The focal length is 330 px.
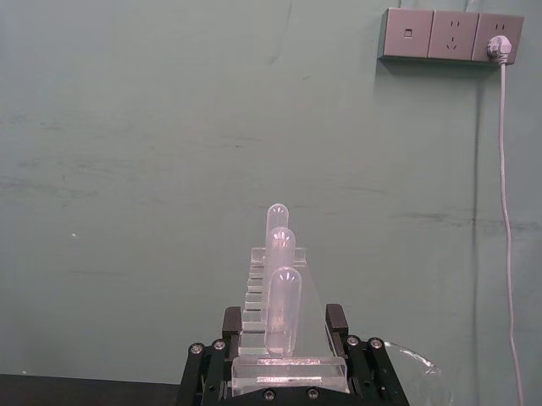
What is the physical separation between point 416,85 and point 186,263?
61.0cm

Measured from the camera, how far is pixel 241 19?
648 millimetres

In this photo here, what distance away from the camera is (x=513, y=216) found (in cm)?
70.1

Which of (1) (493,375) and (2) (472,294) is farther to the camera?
(1) (493,375)

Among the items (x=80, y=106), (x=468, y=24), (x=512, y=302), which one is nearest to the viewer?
(x=468, y=24)

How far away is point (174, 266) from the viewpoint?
74.4cm

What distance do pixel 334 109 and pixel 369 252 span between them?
12.18 inches

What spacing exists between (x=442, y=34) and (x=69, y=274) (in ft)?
3.05

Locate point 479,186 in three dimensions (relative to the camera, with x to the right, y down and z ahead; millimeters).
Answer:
(440, -37, 693)

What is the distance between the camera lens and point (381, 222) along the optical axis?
0.70 meters

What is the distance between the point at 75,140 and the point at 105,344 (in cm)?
47.8

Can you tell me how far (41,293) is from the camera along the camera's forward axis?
0.76 meters

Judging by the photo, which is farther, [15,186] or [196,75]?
[15,186]

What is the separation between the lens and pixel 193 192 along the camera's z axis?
707 mm

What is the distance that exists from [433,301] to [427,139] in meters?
0.35

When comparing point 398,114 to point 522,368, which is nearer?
point 398,114

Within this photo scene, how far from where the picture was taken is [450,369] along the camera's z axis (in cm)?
76.8

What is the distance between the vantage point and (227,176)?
2.285 feet

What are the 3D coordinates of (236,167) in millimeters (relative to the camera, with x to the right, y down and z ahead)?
(-68, -77, 692)

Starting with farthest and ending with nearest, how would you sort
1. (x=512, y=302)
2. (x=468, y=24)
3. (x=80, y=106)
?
(x=512, y=302) > (x=80, y=106) > (x=468, y=24)

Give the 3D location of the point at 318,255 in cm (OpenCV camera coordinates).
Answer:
(10.6, 11.2, 72.1)

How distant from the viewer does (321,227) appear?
0.71 meters

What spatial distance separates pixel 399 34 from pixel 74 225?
0.78 metres
